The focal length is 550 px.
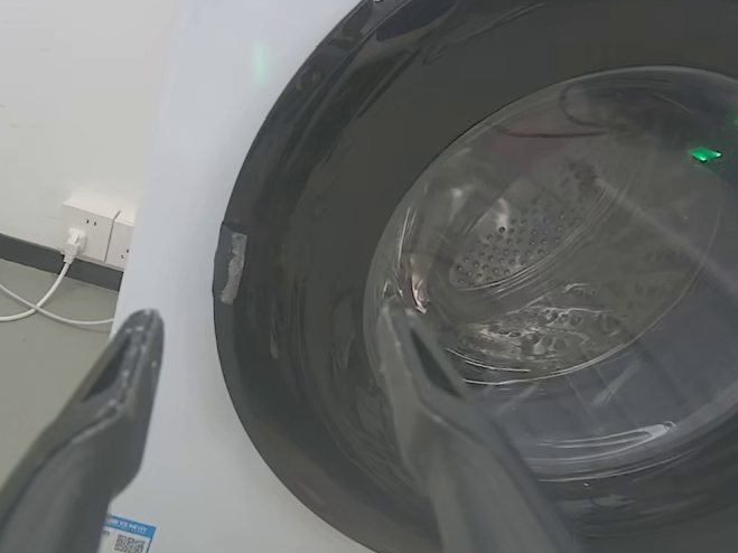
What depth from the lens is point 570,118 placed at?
0.364 m

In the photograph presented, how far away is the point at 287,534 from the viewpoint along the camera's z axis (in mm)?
510

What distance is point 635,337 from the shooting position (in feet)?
1.567

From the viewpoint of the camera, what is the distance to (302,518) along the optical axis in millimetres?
499

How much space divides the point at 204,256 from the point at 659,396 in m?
0.373

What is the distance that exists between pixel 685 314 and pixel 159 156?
0.408 meters

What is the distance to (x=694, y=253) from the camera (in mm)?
440

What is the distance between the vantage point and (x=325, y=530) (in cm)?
50.9

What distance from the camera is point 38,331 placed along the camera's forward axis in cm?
88.6

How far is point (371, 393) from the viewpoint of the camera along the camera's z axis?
1.343ft

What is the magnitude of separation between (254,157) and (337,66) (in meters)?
0.065

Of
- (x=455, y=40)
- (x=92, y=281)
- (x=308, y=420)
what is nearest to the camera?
(x=455, y=40)

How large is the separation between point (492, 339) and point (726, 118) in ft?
0.706

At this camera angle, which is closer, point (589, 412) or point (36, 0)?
point (589, 412)

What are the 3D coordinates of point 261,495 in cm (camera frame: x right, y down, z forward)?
(-9.6, 19.6, 47.9)

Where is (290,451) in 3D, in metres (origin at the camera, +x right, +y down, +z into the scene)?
(-0.059, 0.132, 0.408)

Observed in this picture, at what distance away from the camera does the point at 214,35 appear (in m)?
0.295

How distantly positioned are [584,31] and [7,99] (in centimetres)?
95.2

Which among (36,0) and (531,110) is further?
(36,0)

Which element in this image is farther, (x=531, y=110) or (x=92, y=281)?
(x=92, y=281)

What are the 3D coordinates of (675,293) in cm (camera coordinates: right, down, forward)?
(23.4, 1.4, 45.8)

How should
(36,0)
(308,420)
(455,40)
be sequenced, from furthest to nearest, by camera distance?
1. (36,0)
2. (308,420)
3. (455,40)

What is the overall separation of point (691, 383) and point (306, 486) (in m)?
0.309
